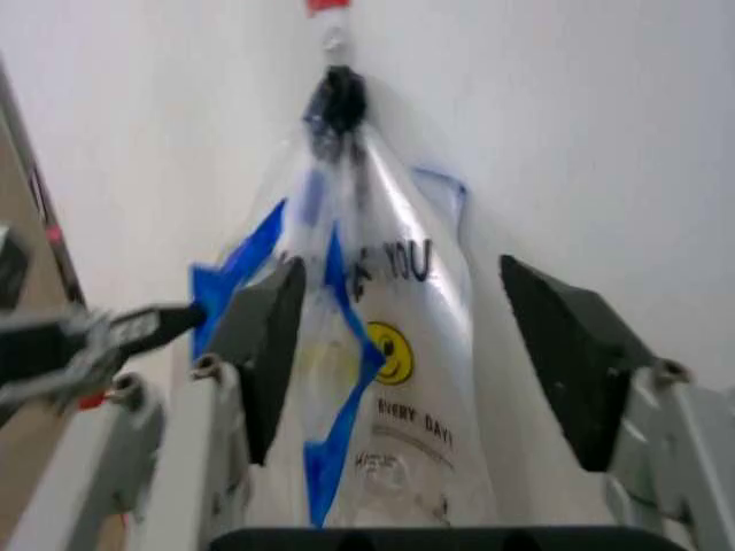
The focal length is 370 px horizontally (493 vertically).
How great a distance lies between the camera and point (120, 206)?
70.7cm

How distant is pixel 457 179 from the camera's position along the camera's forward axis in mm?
407

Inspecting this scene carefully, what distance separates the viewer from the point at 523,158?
0.373 m

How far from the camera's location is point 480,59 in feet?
1.211

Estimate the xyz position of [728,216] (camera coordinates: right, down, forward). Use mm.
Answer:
(309, -40, 312)

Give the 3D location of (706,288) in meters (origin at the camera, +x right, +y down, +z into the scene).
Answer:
(0.308, 0.007, 0.330)

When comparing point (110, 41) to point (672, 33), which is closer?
point (672, 33)

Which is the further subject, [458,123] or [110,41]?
[110,41]

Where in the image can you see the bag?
[345, 344]

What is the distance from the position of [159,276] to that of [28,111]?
41.2 centimetres

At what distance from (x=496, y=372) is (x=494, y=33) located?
10.77 inches

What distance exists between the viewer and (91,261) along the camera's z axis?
2.640 feet

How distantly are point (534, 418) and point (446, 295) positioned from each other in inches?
7.56

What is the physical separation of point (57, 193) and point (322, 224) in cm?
70.1

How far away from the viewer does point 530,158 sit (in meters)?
0.370

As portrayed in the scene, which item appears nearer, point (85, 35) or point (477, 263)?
point (477, 263)

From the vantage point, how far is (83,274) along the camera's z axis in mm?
835

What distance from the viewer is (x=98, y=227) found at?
0.759m
